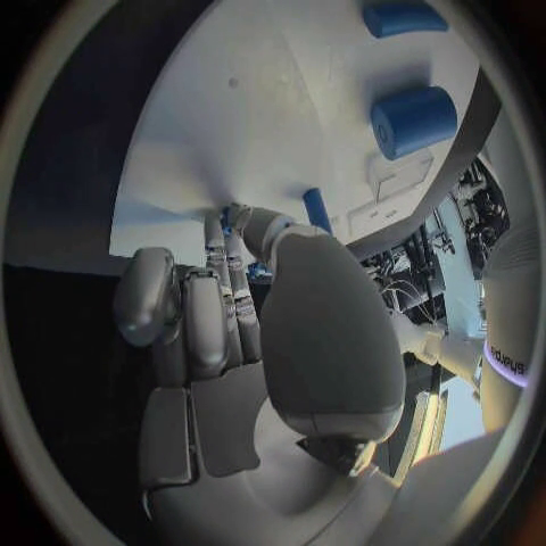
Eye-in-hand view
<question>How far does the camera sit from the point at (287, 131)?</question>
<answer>7.9 centimeters</answer>
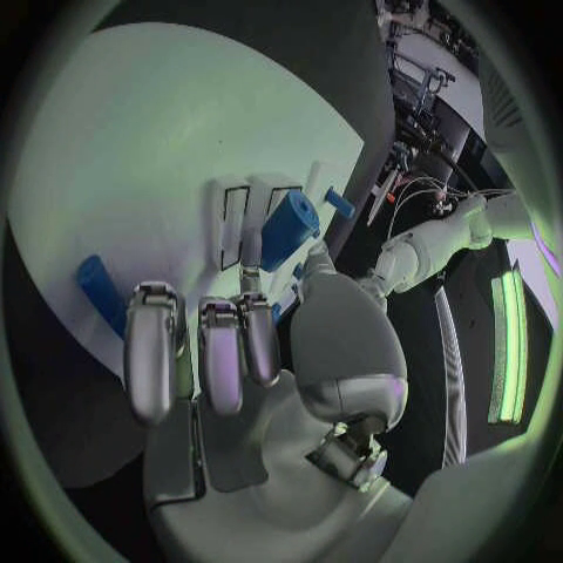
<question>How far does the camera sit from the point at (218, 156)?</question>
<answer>7.9 centimeters</answer>
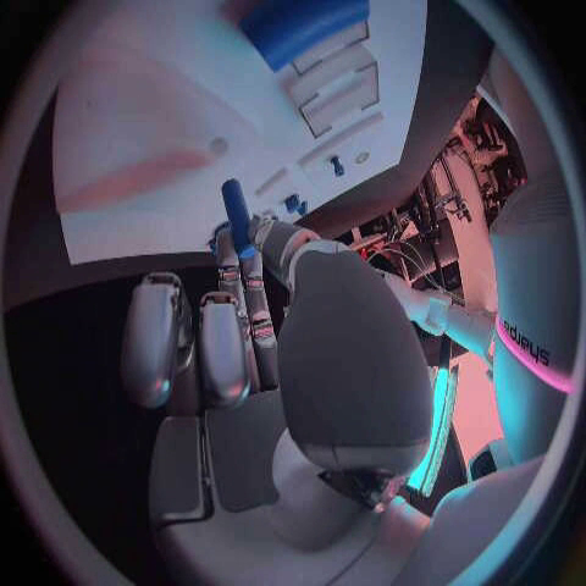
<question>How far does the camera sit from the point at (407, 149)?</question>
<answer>20.3 centimeters</answer>
